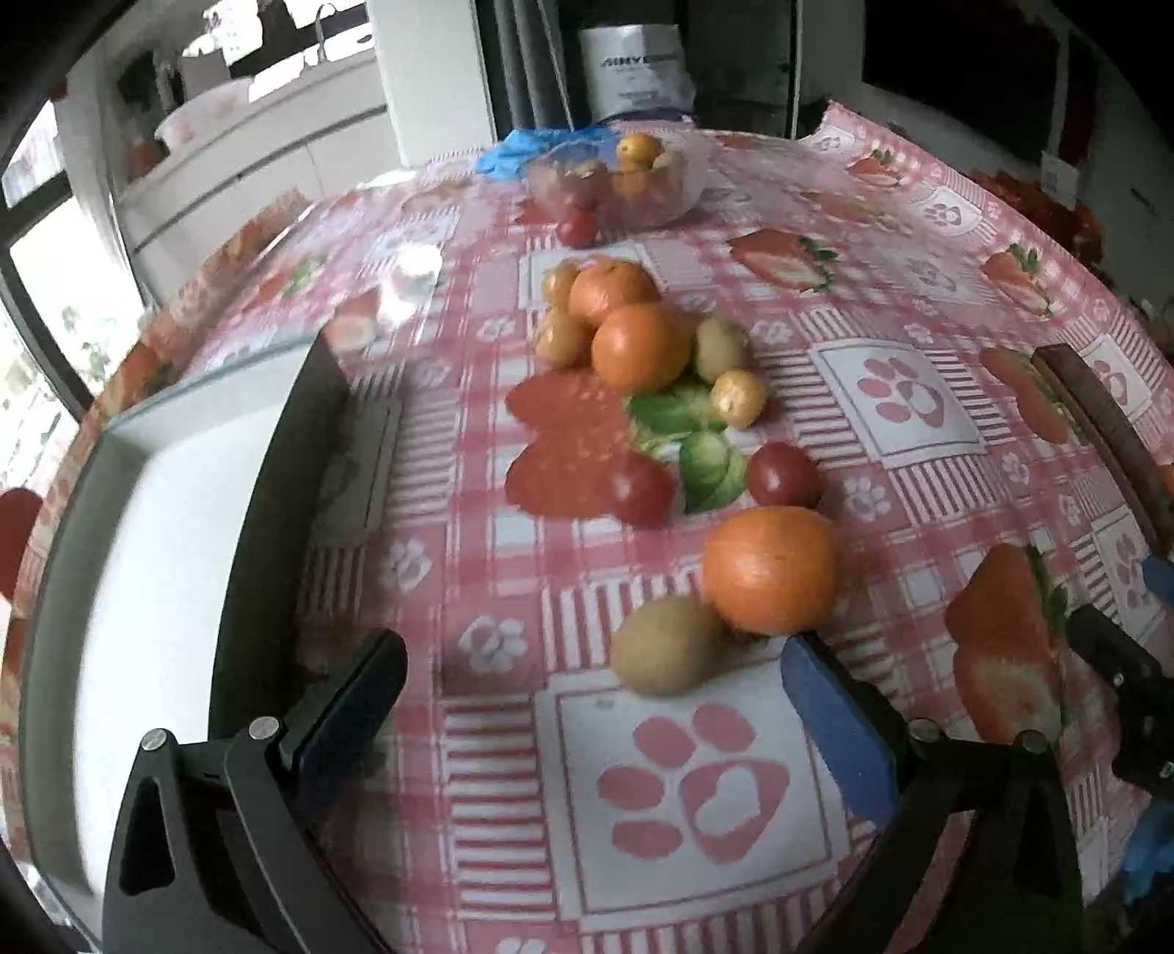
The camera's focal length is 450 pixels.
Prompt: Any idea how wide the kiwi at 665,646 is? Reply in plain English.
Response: Probably around 28 mm.

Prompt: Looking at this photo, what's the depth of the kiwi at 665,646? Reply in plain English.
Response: Estimated at 99 mm.

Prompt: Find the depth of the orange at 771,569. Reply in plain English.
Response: The camera is 95 mm from the orange at 771,569.

